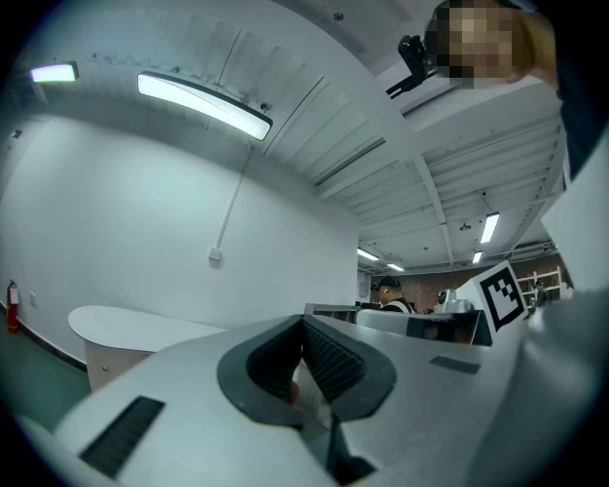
Input: How far away does point (308, 270) sit from the point where this was shot? (in m)
Output: 1.67
Input: distance camera point (419, 157)
(in m)
Output: 1.11
Input: Along the viewing direction, how far away is point (272, 253)? (in m)
Output: 1.44
